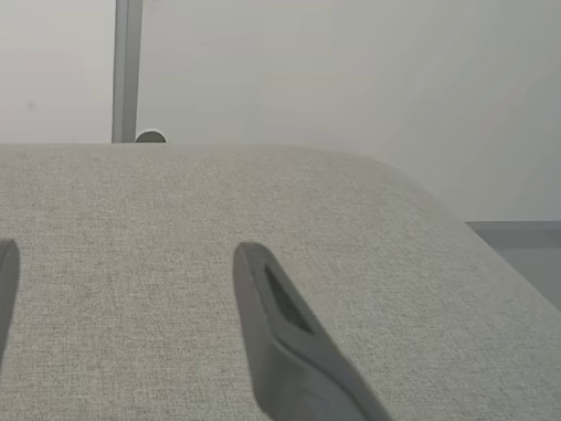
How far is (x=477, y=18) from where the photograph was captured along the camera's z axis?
0.83 meters

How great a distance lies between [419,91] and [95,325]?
0.71 m

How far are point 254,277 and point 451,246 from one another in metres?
0.36

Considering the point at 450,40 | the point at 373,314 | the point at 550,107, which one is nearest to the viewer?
the point at 373,314

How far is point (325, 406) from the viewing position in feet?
0.25

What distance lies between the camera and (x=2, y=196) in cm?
33.8

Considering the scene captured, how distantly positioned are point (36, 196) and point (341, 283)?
20.2 centimetres

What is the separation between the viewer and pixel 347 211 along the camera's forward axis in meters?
0.44

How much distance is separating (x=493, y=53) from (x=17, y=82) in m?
0.67

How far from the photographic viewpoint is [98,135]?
0.66 m

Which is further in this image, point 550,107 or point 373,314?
point 550,107

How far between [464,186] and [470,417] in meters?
0.77

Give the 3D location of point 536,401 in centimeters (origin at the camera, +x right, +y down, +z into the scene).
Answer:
(12.1, 9.3, 32.1)

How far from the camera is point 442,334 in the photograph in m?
0.34

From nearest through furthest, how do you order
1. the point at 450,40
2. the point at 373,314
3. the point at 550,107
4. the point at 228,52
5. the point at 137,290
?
the point at 137,290, the point at 373,314, the point at 228,52, the point at 450,40, the point at 550,107

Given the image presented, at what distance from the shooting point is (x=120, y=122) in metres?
0.69

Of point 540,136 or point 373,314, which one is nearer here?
point 373,314

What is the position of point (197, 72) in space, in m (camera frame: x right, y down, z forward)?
(-0.109, -0.186, 0.735)

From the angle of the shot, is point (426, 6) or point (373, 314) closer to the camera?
point (373, 314)

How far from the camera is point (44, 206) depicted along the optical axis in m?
0.34

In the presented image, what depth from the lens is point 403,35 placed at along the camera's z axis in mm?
807

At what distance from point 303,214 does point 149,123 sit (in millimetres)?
414

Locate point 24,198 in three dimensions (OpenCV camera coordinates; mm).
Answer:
(-168, -6, 342)
